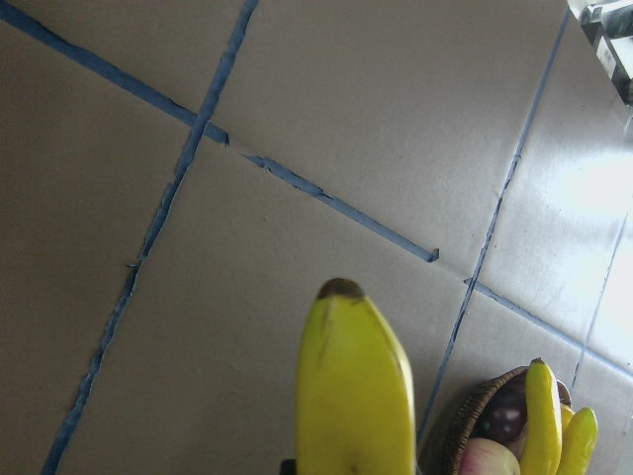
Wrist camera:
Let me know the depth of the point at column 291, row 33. 14.5 inches
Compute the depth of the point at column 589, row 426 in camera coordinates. 23.7 inches
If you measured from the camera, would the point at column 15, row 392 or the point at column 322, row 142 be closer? The point at column 15, row 392
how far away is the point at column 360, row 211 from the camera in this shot 17.4 inches
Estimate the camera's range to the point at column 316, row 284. 16.6 inches
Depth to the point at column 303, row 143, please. 15.4 inches
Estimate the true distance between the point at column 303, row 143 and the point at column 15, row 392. 10.7 inches
